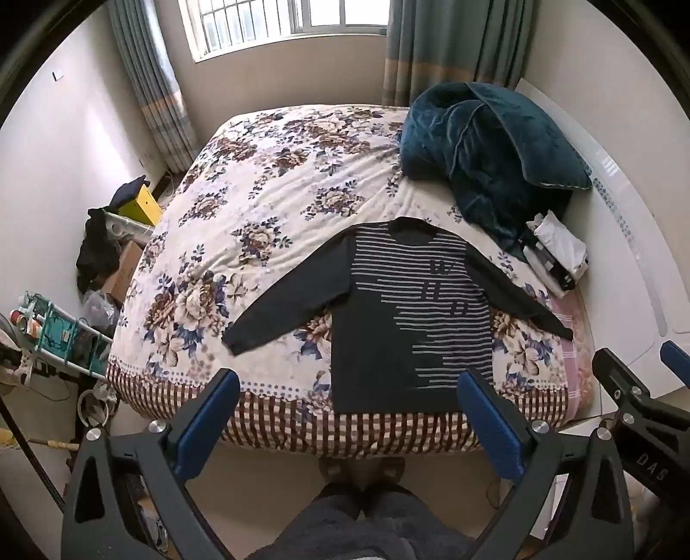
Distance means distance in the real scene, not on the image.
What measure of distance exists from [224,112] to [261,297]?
169.1 cm

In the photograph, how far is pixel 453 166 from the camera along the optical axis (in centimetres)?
85.7

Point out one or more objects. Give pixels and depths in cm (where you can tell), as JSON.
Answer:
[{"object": "small dark long-sleeved sweater", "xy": [388, 328], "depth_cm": 71.9}, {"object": "cluttered shelf", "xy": [65, 336]}, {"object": "floral bed cover", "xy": [259, 207], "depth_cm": 92.4}]

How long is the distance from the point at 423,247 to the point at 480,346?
0.37 metres

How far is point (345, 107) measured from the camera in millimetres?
1264

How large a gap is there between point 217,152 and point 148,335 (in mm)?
1008

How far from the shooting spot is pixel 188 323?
2.352 ft

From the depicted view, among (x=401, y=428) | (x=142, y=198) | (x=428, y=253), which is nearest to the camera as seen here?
(x=401, y=428)

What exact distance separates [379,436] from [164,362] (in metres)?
0.67

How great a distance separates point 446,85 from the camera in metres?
0.90

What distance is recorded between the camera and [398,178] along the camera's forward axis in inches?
39.23

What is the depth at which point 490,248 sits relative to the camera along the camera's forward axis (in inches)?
33.57

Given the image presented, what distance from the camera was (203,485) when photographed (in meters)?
0.85

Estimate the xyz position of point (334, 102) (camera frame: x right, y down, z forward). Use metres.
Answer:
(-0.095, -1.318, 1.473)

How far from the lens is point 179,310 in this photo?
2.413ft

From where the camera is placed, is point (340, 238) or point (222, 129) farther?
point (222, 129)

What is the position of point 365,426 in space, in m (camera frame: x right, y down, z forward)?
(0.043, 0.330, 0.591)
